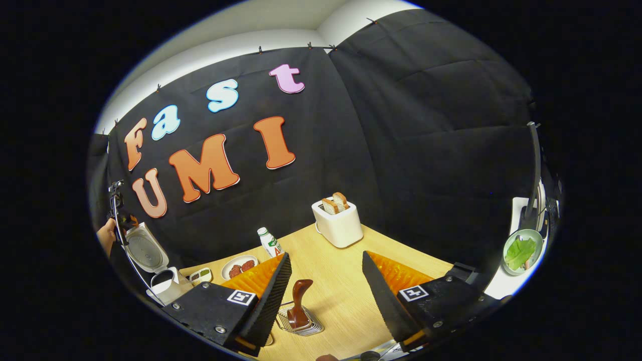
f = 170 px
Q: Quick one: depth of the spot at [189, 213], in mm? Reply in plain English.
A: 633 mm.
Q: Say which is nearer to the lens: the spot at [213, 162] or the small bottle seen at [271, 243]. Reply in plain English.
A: Should be the small bottle seen at [271, 243].
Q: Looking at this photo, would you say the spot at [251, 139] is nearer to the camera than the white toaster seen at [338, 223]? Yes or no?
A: No.
